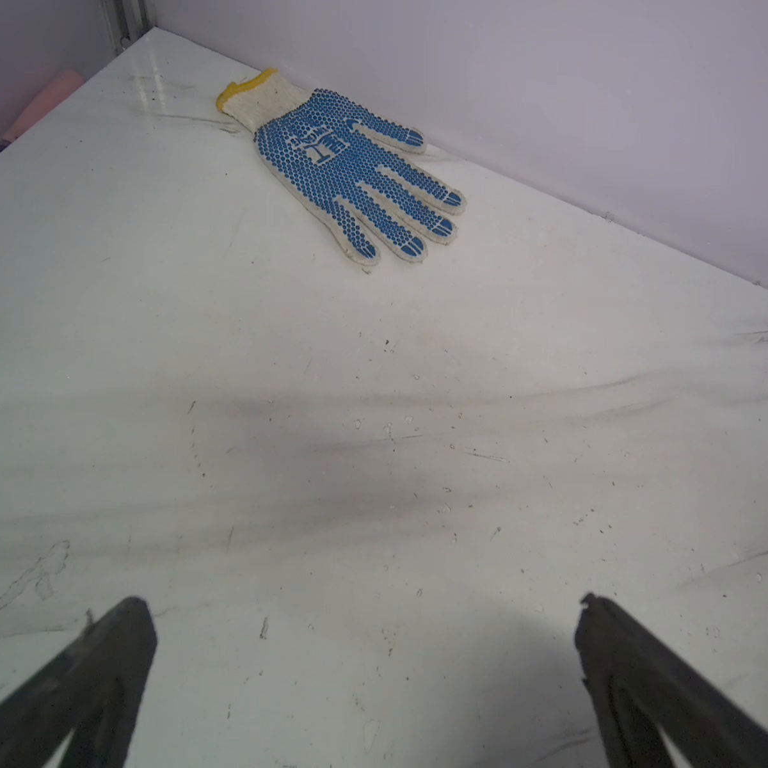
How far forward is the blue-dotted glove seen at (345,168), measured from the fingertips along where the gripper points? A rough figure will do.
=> approximately 34 cm
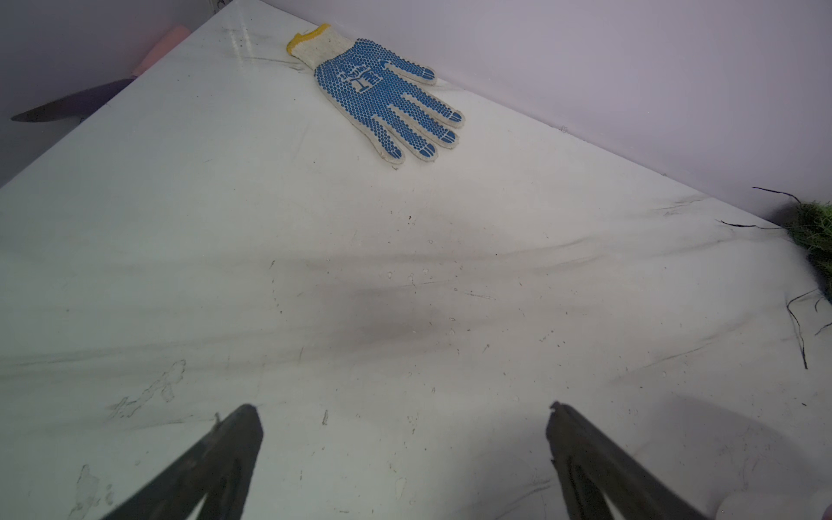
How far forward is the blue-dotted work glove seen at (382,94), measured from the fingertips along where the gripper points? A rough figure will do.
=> approximately 33 cm
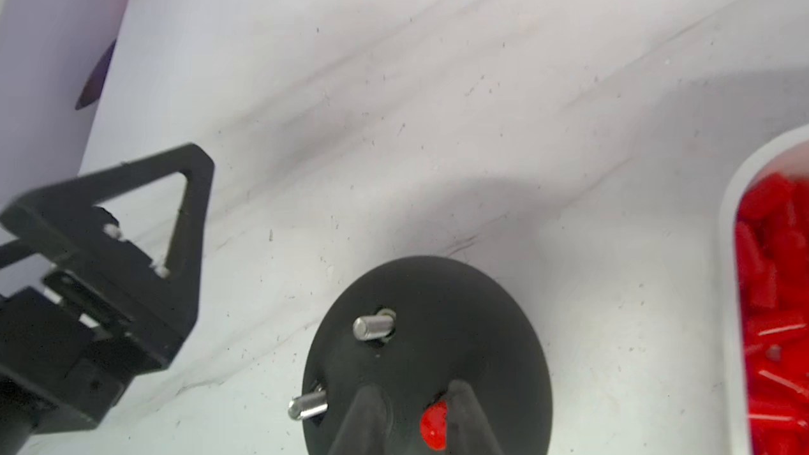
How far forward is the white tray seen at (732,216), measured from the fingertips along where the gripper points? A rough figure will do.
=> approximately 9 cm
